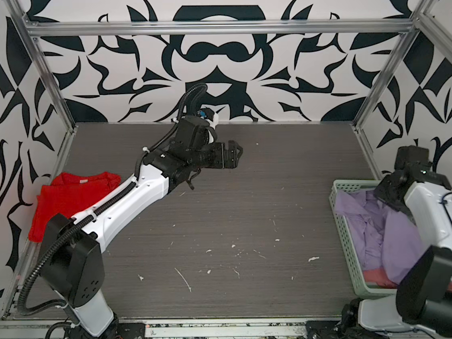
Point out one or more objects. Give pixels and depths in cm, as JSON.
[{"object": "aluminium frame back crossbar", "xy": [36, 30], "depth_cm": 95.3}]
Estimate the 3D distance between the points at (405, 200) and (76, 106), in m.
1.133
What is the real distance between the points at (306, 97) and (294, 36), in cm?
27.6
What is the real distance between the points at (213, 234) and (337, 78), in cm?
73.0
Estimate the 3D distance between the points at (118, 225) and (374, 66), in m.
1.038
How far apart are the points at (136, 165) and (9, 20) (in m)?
0.702
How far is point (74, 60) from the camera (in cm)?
105.8
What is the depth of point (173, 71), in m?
1.109
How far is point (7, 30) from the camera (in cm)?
89.0
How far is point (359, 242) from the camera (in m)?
0.836
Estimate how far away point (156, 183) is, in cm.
55.3
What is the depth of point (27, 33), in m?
0.953
